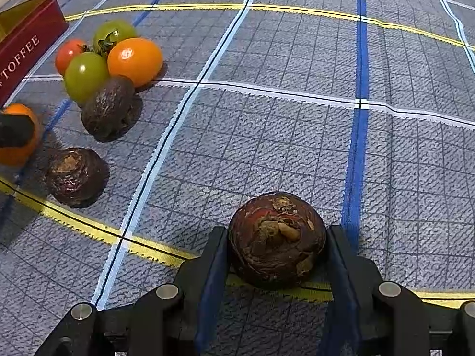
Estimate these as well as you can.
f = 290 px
If you set aside whichever of the dark brown wrinkled fruit at <276, 235> and the red tomato at <74, 47> is farther from the camera, is the red tomato at <74, 47> what remains?
A. yes B. no
B

If I want to set a napkin beside the red tomato at <74, 47> on the side away from the dark brown wrinkled fruit at <276, 235>, which side of the red tomato at <74, 47> is that in the image, left or right?
A. left B. right
A

Placing cropped thumbnails of the red tomato at <74, 47> and the dark brown wrinkled fruit at <276, 235> side by side in their original left-to-right order, which would be at the left end, the dark brown wrinkled fruit at <276, 235> or the red tomato at <74, 47>?
A. the red tomato B. the dark brown wrinkled fruit
A

If objects were handed over in order from the top of the image to the bottom, which of the dark brown round fruit at <111, 112> or the red tomato at <74, 47> would be handed over first?
A. the dark brown round fruit B. the red tomato
B

In the OpenGL convention, where the camera looks down the negative z axis, which object has a z value nearer to zero, the red tomato at <74, 47> or the dark brown wrinkled fruit at <276, 235>?
A. the red tomato B. the dark brown wrinkled fruit
B

